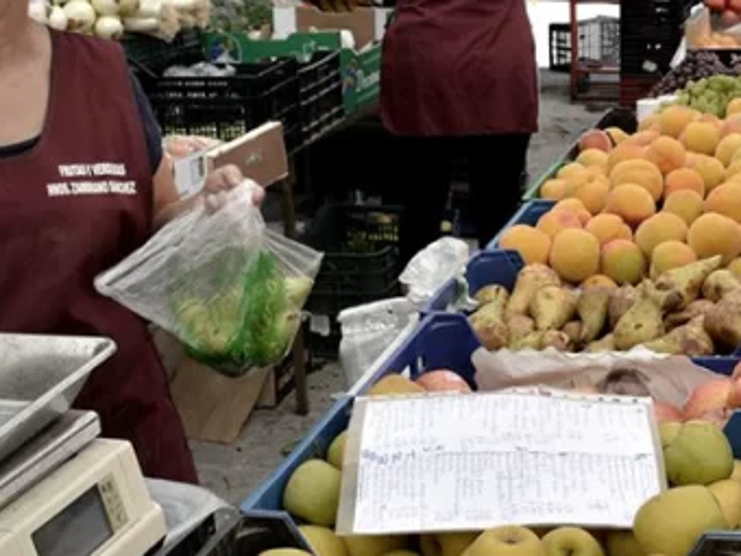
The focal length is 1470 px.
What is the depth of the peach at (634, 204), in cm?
387.7
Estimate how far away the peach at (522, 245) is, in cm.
367.0
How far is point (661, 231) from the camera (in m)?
3.691
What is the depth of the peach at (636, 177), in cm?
403.1
